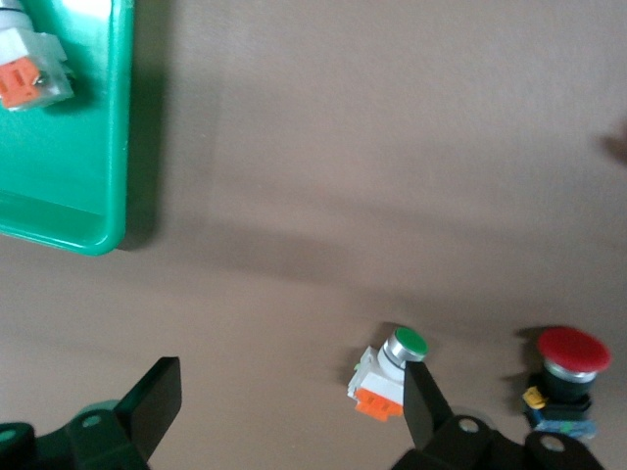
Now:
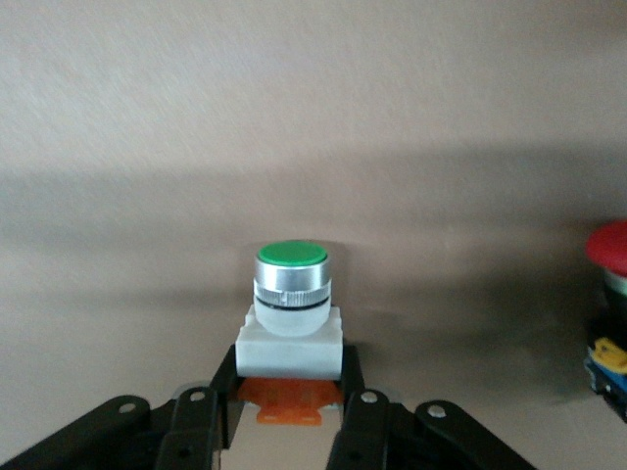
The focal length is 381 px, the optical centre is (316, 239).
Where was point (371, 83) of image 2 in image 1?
[446, 226]
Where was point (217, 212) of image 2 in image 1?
[339, 268]
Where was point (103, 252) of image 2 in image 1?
[268, 271]
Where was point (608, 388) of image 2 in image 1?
[525, 411]
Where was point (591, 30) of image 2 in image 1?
[572, 231]
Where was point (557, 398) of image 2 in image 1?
[497, 408]
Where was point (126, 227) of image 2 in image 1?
[286, 262]
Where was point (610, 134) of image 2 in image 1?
[567, 283]
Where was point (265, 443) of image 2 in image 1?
[324, 391]
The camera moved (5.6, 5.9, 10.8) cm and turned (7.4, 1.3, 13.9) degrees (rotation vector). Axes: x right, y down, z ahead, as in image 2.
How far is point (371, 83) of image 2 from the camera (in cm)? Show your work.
In image 1: (446, 226)
Lens distortion: small
Without the rotation = (446, 226) rotated by (-7.4, -1.3, -13.9) degrees = (435, 245)
Parallax in y = 245 - 83 = 162 px
Pixels from centre = 245 - 239 = 6 px
Depth = (focal length × move down - pixels from centre × move ahead) / parallax = (381 × 5.9 - 6 × 10.8) / 162 = (2247.9 - 64.8) / 162 = 2183.1 / 162 = 13.5 cm
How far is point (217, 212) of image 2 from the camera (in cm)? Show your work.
In image 1: (339, 268)
Lens distortion: small
Without the rotation = (339, 268) rotated by (-7.4, -1.3, -13.9) degrees = (343, 312)
Parallax in x = 343 - 217 = 126 px
Pixels from centre = 343 - 316 = 27 px
Depth = (focal length × move right - pixels from centre × move ahead) / parallax = (381 × 5.6 - 27 × 10.8) / 126 = (2133.6 - 291.6) / 126 = 1842 / 126 = 14.6 cm
